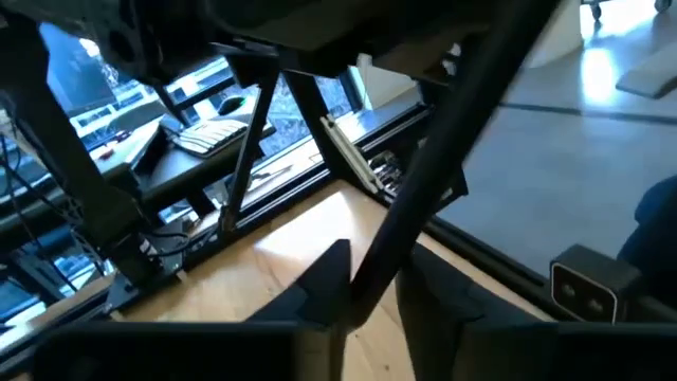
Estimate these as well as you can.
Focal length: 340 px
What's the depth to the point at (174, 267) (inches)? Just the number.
20.9
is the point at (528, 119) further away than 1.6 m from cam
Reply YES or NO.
YES
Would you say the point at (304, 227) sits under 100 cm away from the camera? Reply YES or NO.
YES
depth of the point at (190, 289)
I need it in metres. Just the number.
0.501
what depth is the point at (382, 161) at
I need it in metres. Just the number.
0.628
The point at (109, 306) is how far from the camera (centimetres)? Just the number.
50.6
